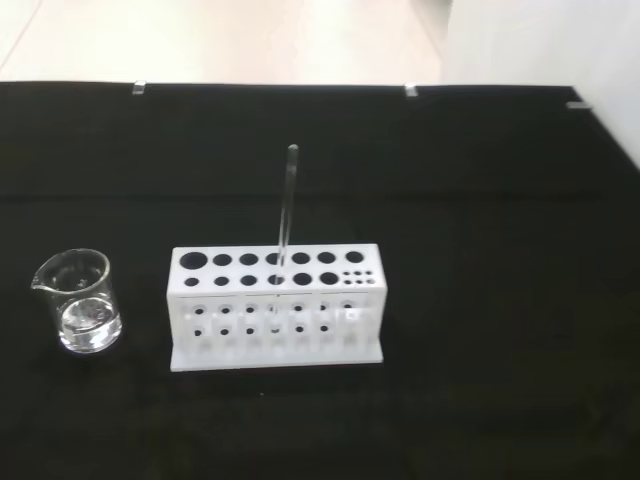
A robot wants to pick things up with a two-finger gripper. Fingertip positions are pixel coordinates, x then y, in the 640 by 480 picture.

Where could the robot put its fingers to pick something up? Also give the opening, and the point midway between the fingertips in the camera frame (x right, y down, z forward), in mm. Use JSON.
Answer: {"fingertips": [[29, 304], [120, 279]], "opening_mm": 90, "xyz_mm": [-258, 53, 644]}

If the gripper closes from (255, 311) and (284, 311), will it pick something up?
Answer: No

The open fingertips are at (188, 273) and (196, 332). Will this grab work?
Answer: No

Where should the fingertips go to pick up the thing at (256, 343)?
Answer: [[255, 174], [319, 181]]

